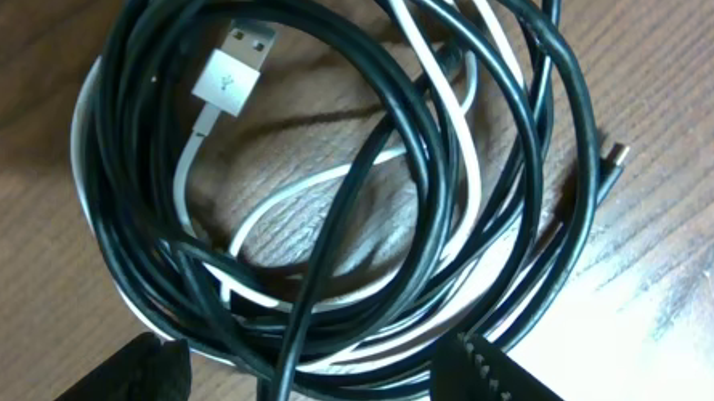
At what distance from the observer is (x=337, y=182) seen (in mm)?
168

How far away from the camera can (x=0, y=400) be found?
164mm

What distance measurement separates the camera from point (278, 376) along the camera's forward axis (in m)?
0.142

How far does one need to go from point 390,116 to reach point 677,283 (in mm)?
136

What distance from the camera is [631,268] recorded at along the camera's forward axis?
196 mm

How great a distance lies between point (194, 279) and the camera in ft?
0.453

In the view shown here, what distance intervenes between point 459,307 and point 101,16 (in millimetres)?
147

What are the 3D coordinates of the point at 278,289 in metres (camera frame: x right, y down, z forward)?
(-0.026, 0.029, 0.172)

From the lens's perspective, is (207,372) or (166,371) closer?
(166,371)

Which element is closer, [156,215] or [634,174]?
[156,215]

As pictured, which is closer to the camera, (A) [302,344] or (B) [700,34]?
(A) [302,344]

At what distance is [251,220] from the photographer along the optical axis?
0.164m

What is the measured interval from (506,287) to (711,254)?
86 millimetres

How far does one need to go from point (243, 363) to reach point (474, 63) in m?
0.115

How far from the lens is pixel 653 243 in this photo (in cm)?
19.5

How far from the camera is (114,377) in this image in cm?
7.1

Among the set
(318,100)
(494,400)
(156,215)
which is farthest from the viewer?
(318,100)

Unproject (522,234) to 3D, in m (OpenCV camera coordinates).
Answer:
(0.049, 0.010, 0.162)

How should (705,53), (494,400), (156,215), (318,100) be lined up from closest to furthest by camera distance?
(494,400), (156,215), (318,100), (705,53)

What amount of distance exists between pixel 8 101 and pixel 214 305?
0.283 ft

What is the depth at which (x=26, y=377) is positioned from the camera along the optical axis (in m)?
0.164

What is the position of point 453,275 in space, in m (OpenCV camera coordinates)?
(0.029, 0.023, 0.165)

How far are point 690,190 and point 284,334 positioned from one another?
151 mm
